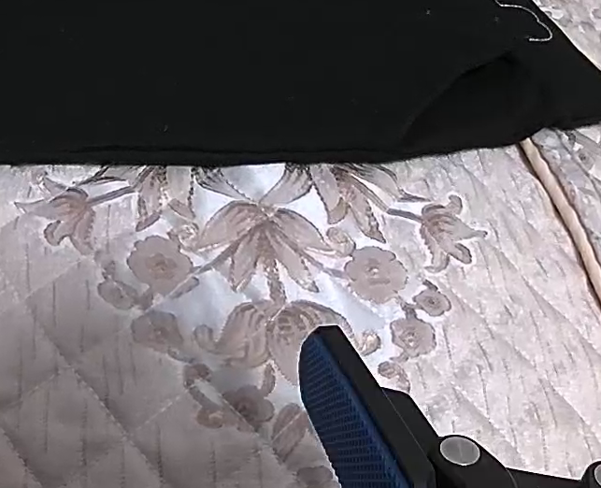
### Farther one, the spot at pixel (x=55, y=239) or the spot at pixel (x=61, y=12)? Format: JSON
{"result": "spot at pixel (x=61, y=12)"}

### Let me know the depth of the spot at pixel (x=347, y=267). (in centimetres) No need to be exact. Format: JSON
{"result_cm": 21}

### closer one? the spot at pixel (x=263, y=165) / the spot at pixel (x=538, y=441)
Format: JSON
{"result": "spot at pixel (x=538, y=441)"}

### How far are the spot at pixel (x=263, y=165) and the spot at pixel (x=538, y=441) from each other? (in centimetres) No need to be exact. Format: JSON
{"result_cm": 15}

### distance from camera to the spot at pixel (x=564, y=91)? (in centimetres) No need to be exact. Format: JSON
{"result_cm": 27}

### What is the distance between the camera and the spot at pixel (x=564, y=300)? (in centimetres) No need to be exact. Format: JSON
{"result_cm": 22}

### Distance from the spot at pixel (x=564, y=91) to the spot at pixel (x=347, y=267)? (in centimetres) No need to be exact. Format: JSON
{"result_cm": 16}

